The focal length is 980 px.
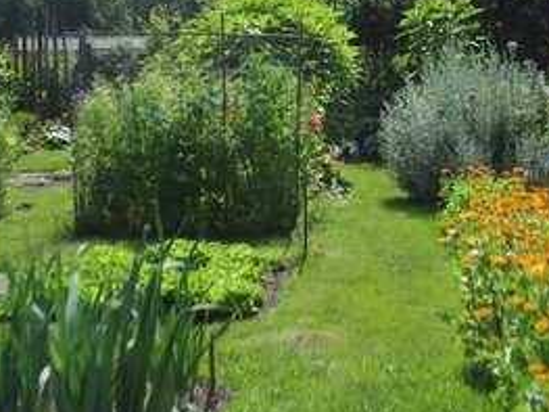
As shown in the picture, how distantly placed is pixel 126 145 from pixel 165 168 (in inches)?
16.6

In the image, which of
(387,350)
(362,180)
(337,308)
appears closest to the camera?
(387,350)

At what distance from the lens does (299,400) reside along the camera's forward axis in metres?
4.33

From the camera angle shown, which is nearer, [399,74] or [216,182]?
[216,182]

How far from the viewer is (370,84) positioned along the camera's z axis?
16.0 metres

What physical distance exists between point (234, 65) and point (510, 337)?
898 cm

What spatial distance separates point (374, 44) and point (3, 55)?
779 centimetres

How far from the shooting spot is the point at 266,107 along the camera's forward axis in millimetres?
8986

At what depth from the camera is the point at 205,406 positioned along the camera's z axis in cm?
430

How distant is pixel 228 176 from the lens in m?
8.87

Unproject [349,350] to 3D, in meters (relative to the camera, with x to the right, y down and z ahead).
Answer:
(0.39, 0.75, 5.10)

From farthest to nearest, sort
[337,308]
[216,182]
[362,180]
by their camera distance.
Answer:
[362,180], [216,182], [337,308]

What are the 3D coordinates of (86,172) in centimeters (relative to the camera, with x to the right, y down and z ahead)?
(-169, -30, 894)

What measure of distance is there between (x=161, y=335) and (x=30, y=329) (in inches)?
24.7

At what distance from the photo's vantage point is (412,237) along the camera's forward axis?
844cm

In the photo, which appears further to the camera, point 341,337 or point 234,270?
point 234,270

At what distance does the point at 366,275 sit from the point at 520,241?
2702 millimetres

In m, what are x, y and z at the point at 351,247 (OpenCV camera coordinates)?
(0.64, 0.34, 8.07)

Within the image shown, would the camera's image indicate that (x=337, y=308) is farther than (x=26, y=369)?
Yes

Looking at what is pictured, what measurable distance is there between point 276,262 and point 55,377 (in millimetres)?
4408

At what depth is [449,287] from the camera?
21.5 feet

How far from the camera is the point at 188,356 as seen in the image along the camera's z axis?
3896mm

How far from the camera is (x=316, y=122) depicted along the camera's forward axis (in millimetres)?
10179
